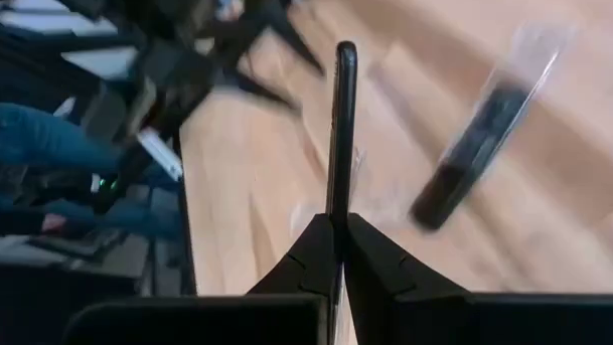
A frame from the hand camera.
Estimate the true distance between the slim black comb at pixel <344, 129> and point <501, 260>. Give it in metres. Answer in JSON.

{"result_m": 0.179}

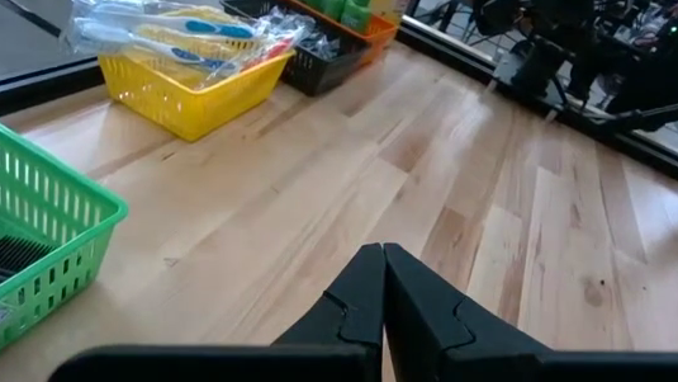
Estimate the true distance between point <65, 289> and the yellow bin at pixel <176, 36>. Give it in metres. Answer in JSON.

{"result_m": 0.225}

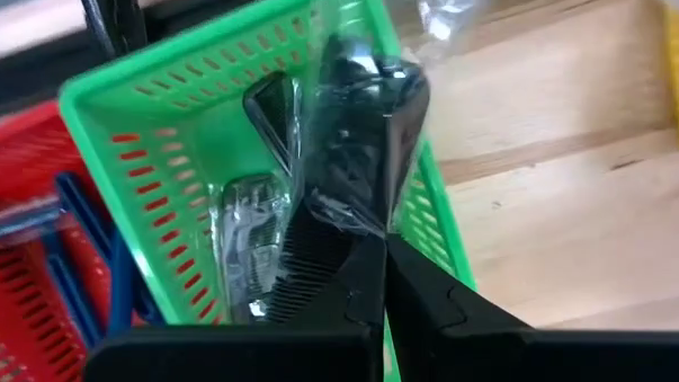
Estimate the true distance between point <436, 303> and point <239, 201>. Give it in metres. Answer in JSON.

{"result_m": 0.126}

